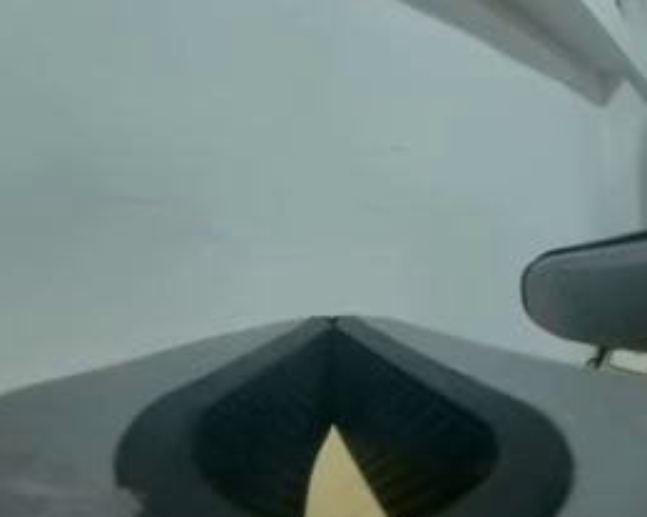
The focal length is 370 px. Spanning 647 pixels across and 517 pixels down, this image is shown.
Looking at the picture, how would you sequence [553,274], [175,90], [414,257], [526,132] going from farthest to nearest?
[526,132], [414,257], [175,90], [553,274]

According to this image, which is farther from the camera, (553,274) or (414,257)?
(414,257)

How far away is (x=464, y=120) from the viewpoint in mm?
657

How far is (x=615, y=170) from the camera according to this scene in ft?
4.230

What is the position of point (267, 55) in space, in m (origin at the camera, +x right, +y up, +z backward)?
(-0.069, 0.241, -0.403)

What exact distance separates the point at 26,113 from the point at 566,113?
130.5 cm

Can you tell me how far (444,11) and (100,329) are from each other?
2.447 ft

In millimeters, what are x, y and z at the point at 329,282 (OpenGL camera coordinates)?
(8, -31, -511)

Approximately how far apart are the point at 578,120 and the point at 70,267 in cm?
140.4

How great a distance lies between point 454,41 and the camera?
61.9cm

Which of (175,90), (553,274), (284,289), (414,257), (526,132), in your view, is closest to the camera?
(553,274)

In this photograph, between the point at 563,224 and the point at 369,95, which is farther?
the point at 563,224

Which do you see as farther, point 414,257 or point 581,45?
point 581,45

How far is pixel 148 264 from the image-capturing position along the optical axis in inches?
14.62

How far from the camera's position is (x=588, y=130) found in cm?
114.3

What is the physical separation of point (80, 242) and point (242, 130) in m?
0.208

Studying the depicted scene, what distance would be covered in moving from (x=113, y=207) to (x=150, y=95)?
4.74 inches

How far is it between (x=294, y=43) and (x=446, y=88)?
0.333 meters

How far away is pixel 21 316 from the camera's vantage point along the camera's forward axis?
12.17 inches

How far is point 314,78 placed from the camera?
44.8cm

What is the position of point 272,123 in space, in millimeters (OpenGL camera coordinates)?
(-62, 159, -424)

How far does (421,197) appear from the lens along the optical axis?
60.1 centimetres

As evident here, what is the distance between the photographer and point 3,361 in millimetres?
305
